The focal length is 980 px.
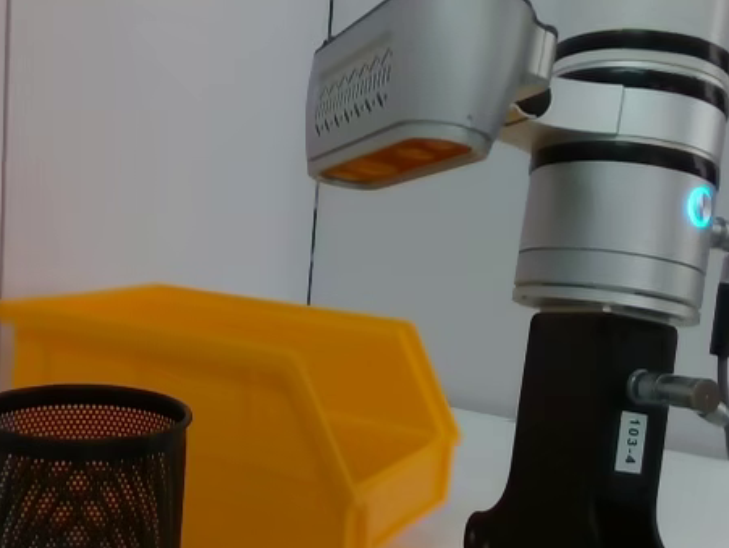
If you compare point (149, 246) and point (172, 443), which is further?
point (149, 246)

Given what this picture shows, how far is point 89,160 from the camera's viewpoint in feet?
2.12

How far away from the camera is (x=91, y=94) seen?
2.102ft

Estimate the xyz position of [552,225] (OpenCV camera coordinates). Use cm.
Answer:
(5.7, -1.5, 30.8)

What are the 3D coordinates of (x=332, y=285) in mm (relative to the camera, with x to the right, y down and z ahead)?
(-31, 11, 945)

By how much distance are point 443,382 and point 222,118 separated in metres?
0.32

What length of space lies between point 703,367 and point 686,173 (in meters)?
0.56

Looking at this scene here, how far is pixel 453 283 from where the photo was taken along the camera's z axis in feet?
2.95

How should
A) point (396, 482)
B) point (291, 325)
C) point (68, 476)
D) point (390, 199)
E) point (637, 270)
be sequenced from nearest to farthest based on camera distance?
point (637, 270), point (68, 476), point (396, 482), point (291, 325), point (390, 199)

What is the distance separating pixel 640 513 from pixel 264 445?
19.7cm

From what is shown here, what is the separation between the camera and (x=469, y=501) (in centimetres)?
63.7

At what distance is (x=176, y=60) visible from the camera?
0.72 m

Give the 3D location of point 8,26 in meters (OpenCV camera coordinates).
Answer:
(-0.208, -0.145, 0.572)

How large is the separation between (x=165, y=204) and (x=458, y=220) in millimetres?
285

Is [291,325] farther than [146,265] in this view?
No

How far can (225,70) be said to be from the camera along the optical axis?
30.62 inches

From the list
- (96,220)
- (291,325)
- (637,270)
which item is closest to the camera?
(637,270)

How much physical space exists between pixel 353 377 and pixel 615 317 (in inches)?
11.01

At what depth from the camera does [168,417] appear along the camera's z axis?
404 millimetres

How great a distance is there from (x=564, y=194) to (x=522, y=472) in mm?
88

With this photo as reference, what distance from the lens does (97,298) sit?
577 millimetres

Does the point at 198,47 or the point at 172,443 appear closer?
the point at 172,443

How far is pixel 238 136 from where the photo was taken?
80.7cm
